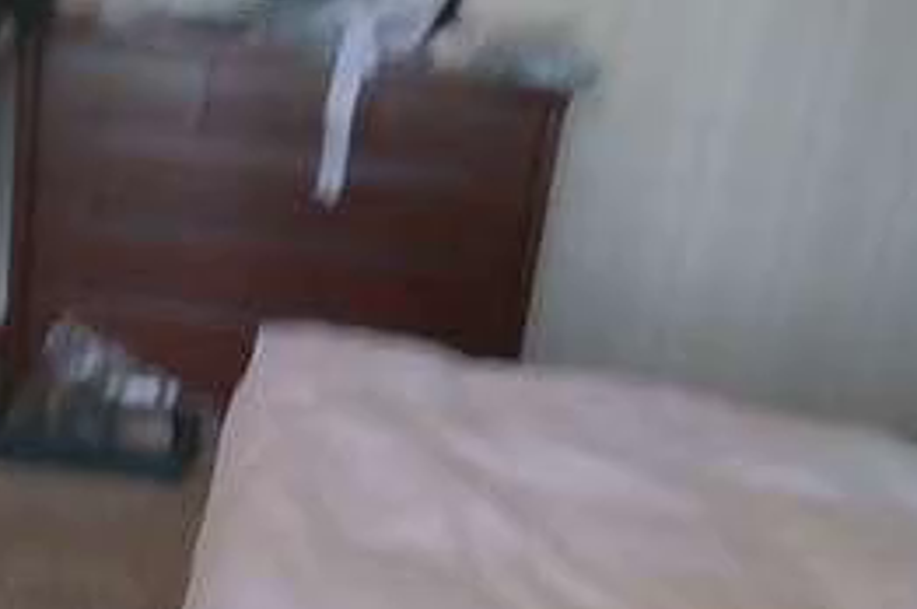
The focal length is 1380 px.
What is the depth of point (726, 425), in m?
1.590
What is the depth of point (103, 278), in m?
3.064
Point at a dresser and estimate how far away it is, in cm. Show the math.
Position in the image: (176, 229)
Edges: (22, 184), (534, 262)
Apparent size = √((534 - 22)² + (262 - 184)²) = 518 px
Physical size ≈ 113.5 cm
Depth = focal length × physical size / apparent size = 1380 × 113.5 / 518 = 302.4 cm
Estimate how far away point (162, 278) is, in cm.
306.0
